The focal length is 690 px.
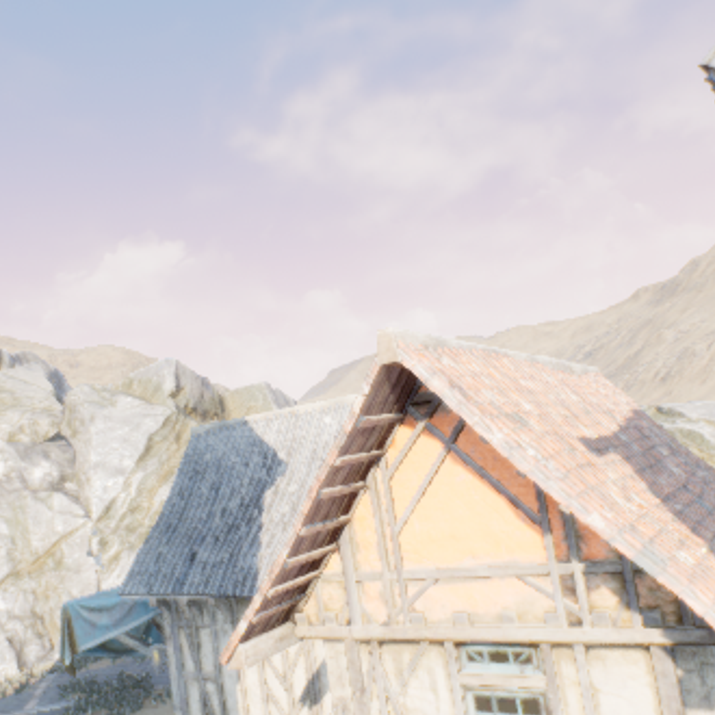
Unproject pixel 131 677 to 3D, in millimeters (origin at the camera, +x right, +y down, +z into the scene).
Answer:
(-6439, 9056, 18742)

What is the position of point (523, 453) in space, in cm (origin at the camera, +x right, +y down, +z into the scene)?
(137, 83, 591)

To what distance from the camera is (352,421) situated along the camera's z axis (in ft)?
21.6

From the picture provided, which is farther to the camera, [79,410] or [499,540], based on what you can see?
[79,410]

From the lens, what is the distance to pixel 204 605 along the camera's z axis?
11928 mm

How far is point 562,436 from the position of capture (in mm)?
7379

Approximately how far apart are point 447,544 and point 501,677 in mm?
1387

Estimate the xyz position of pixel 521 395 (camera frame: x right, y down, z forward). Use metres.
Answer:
(1.78, 0.45, 7.82)

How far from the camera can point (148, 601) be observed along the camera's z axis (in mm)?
13223

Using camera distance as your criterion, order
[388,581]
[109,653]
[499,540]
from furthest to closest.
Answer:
[109,653] > [388,581] > [499,540]

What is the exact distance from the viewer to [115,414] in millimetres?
36437

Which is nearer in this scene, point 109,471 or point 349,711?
point 349,711

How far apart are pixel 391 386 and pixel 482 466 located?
121 cm

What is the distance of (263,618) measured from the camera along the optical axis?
7174mm

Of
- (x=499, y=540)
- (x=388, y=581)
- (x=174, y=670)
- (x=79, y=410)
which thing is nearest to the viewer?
(x=499, y=540)

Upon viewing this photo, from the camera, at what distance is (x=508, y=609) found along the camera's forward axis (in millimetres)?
6741

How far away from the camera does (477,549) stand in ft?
22.7

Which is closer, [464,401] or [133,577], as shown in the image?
[464,401]

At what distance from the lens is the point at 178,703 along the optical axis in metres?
12.2

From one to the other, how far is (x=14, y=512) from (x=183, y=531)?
24678 mm

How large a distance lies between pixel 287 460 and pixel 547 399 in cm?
578

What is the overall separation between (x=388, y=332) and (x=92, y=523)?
30.0 meters

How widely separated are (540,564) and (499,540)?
1.43 feet
